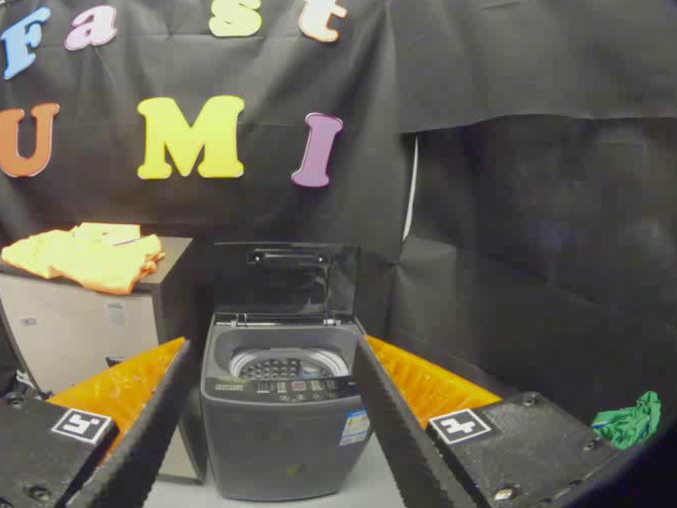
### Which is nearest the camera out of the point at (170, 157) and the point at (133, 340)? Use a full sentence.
Checking the point at (170, 157) against the point at (133, 340), the one with less depth is the point at (133, 340).

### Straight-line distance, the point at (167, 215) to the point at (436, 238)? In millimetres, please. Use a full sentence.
Going straight from the point at (167, 215) to the point at (436, 238) covers 900 mm.

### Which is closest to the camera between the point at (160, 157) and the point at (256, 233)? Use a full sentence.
Measured from the camera, the closer of the point at (160, 157) and the point at (256, 233) is the point at (160, 157).

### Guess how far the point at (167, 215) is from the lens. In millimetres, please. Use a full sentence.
The point at (167, 215) is at a depth of 979 mm.

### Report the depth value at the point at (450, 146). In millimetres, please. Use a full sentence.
The point at (450, 146) has a depth from the camera of 923 mm.

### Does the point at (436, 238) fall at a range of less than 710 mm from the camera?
No.

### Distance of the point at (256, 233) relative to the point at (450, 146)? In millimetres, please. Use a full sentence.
Measured point to point, the point at (450, 146) and the point at (256, 233) are 731 mm apart.

